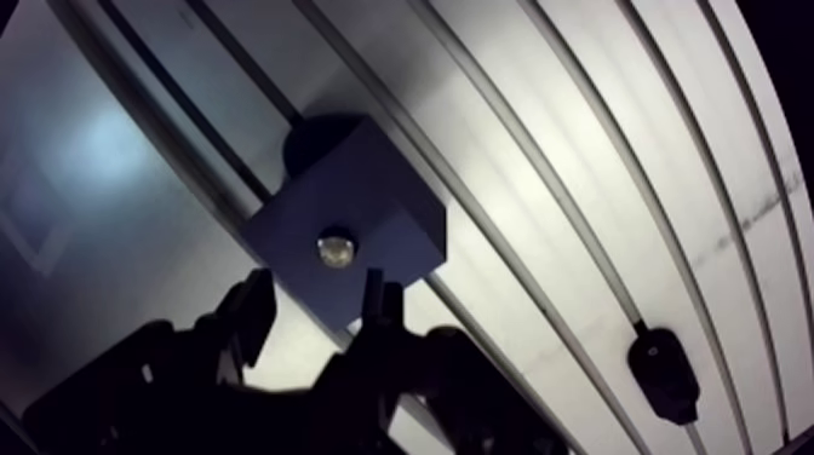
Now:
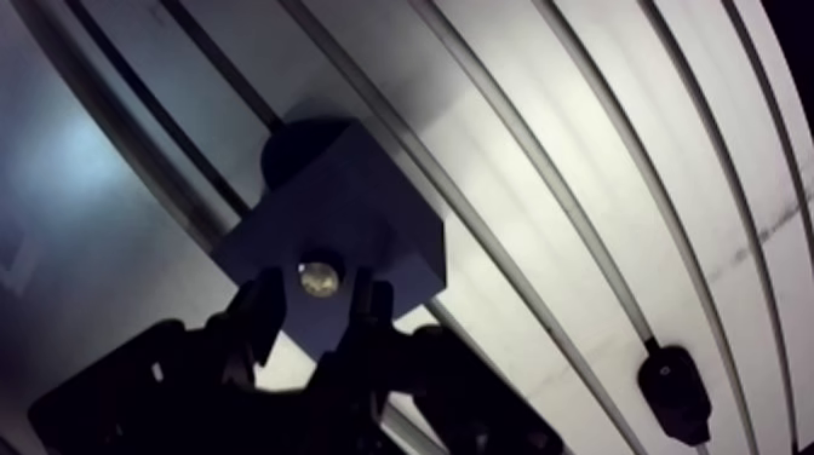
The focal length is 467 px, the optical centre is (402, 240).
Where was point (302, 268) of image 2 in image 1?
[320, 242]
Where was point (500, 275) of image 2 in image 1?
[498, 257]
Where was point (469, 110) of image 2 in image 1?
[468, 107]
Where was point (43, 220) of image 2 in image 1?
[73, 206]
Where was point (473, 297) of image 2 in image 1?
[472, 277]
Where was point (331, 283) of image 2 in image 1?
[346, 256]
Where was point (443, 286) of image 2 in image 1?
[444, 260]
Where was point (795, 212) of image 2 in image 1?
[776, 203]
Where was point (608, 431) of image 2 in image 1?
[601, 410]
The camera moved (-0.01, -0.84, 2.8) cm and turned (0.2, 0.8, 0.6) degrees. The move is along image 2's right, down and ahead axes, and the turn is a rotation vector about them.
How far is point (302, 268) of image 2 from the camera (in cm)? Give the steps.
Same point in image 1: (320, 242)
Lens distortion: small
Without the rotation = (320, 242) rotated by (-0.2, -0.8, -0.6) degrees = (313, 245)
Parallax in y = 245 − 268 = -23 px
Pixels from centre = 245 − 240 = 5 px
Depth = (focal length × move down − pixels from centre × move ahead) ÷ parallax = (467 × (-0.84) − 5 × 2.8) ÷ (-23) = (-392.28 − 14) ÷ (-23) = -406.28 ÷ (-23) = 17.7 cm
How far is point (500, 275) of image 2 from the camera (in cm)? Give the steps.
Same point in image 1: (498, 257)
Lens distortion: small
Without the rotation = (498, 257) rotated by (-0.2, -0.8, -0.6) degrees = (491, 258)
Parallax in y = 258 − 275 = -17 px
Pixels from centre = 258 − 240 = 18 px
Depth = (focal length × move down − pixels from centre × move ahead) ÷ parallax = (467 × (-0.84) − 18 × 2.8) ÷ (-17) = (-392.28 − 50.4) ÷ (-17) = -442.68 ÷ (-17) = 26.0 cm
